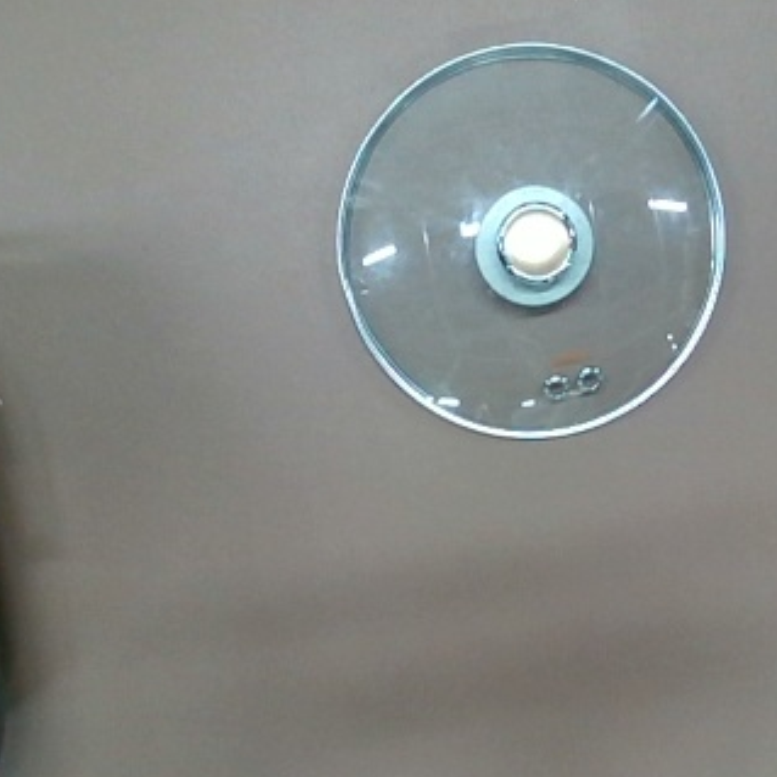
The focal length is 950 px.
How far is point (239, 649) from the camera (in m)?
0.627
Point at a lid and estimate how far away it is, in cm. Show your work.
Position in the image: (529, 225)
Opposite edges: (530, 45), (530, 437)
Apparent size = 437 - 45 = 392 px
True size: about 24.0 cm
Distance from the camera = focal length * true size / apparent size = 950 * 24.0 / 392 = 58.2 cm
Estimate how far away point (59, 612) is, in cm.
62.3
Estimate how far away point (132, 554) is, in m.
0.618
